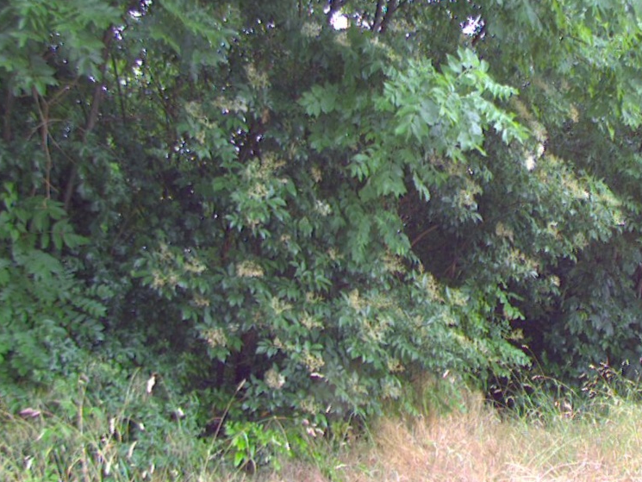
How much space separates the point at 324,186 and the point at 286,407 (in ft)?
4.42

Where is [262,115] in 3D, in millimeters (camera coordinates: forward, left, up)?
(4499, 296, 616)

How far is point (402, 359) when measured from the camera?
5332 mm

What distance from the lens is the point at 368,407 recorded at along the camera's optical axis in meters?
5.48

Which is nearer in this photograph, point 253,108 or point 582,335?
point 253,108

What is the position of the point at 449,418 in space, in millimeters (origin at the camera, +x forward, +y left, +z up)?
(6331, -974, -1288)

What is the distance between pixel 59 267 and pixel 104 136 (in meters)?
0.75

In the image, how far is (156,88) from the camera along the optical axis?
18.0 feet

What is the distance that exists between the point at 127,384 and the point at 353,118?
5.94 feet

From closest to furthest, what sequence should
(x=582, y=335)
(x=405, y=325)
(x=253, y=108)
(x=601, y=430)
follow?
(x=253, y=108)
(x=405, y=325)
(x=601, y=430)
(x=582, y=335)

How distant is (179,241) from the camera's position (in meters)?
4.93

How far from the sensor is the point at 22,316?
4.45 m

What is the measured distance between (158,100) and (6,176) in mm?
1392

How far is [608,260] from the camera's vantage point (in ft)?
27.8

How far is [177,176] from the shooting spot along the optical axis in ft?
16.0

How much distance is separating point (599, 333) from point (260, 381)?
181 inches

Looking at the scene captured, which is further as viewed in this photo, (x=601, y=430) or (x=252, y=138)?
(x=601, y=430)

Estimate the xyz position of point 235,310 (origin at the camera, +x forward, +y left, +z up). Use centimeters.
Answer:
(502, 49, -40)

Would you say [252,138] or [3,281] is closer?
[3,281]

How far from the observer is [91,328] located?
4603 mm

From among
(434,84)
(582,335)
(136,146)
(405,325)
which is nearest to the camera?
(434,84)

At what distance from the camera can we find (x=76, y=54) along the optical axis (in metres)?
3.79

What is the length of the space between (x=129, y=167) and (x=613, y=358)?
5.57 meters
